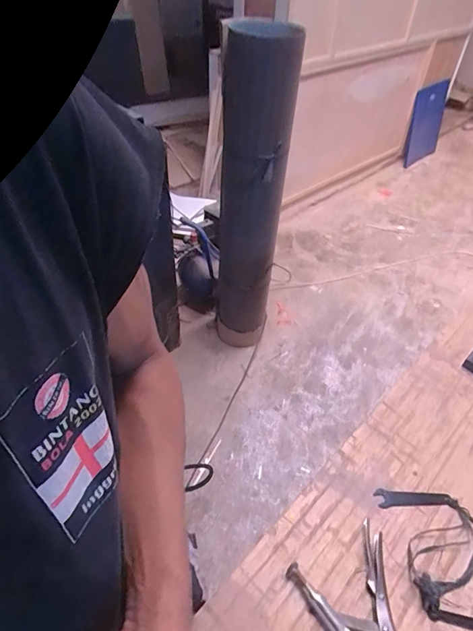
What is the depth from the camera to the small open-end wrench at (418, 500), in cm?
61.1
